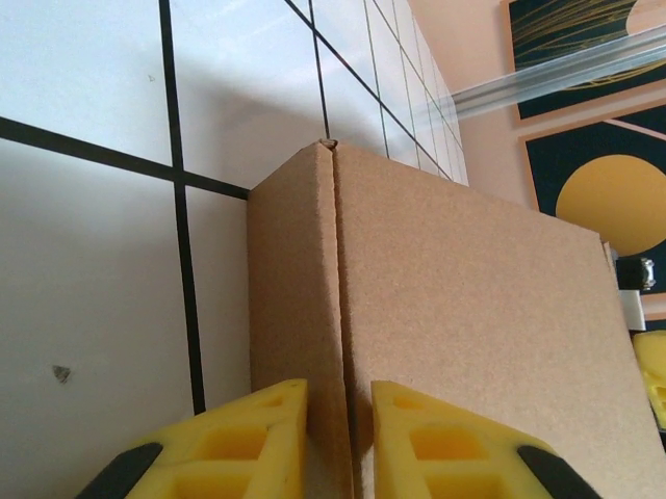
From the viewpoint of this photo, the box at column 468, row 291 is 13.8 centimeters away.
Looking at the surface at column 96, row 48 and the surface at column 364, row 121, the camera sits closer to the surface at column 96, row 48.
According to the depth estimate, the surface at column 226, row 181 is 12.6 centimeters from the camera.
